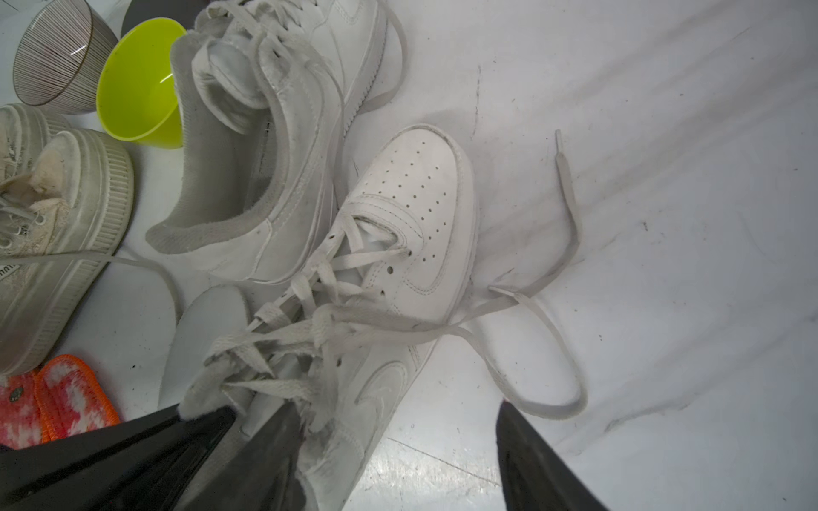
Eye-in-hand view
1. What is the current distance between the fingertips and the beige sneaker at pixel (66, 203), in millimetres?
Estimated at 371 mm.
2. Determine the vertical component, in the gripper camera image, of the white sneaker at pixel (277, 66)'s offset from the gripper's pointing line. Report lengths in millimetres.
Approximately 105 mm up.
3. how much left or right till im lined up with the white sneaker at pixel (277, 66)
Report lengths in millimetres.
Maybe 69 mm to the left.
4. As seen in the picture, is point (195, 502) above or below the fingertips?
In the picture, point (195, 502) is below the fingertips.
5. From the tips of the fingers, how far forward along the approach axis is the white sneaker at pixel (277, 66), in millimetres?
123 mm in the pointing direction.
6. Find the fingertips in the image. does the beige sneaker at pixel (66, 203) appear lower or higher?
In the image, the beige sneaker at pixel (66, 203) appears higher than the fingertips.
